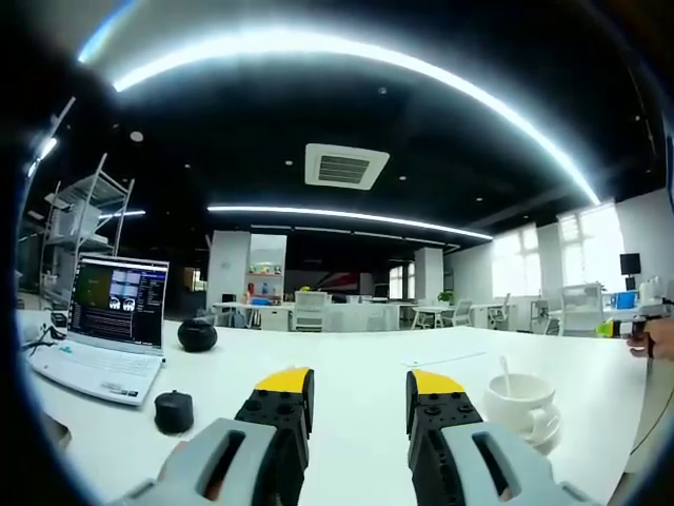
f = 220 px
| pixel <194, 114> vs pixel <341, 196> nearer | pixel <194, 114> |
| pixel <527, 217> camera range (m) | 3.5 |
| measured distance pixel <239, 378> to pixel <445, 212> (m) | 4.2 |
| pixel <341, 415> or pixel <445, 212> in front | pixel <341, 415> |
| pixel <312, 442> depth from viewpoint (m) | 0.2 |
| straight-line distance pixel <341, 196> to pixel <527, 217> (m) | 3.8 |
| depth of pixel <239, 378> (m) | 0.4 |
